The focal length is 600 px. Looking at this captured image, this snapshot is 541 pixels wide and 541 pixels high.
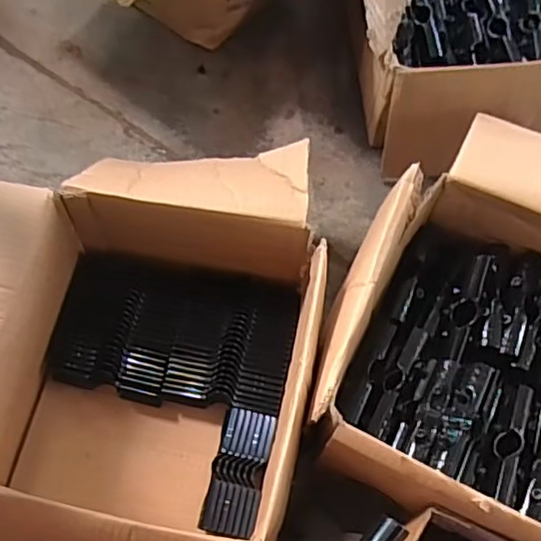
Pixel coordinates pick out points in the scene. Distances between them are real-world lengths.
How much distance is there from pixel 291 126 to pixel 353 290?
342 millimetres

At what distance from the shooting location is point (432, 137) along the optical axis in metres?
0.787

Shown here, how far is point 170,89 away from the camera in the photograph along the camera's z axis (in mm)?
888

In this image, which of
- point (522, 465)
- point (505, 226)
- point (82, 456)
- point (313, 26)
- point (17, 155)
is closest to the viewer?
point (522, 465)

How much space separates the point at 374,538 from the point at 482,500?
10.9 cm

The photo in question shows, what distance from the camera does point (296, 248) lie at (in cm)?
65.0

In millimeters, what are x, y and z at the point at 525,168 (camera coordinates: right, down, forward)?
(272, -104, 682)

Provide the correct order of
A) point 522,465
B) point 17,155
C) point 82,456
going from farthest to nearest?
point 17,155, point 82,456, point 522,465

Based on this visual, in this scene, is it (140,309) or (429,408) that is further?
(140,309)

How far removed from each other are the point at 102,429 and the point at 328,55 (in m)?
0.611

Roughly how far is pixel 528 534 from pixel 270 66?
2.279 ft

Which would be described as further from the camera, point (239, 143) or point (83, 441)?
point (239, 143)

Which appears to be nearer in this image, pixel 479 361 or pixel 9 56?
pixel 479 361

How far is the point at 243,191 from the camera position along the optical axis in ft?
2.181

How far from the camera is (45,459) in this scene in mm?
617

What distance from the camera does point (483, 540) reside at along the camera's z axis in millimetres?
534

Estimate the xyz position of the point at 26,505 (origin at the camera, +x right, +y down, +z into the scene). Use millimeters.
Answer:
(-206, 198, 469)

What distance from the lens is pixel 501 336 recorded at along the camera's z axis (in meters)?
0.656

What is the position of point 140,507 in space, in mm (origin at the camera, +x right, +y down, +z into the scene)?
(-138, 251, 594)

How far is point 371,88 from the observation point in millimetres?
826

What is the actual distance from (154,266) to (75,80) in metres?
0.359

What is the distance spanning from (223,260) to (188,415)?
18.1 centimetres

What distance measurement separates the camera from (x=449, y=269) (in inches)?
27.57
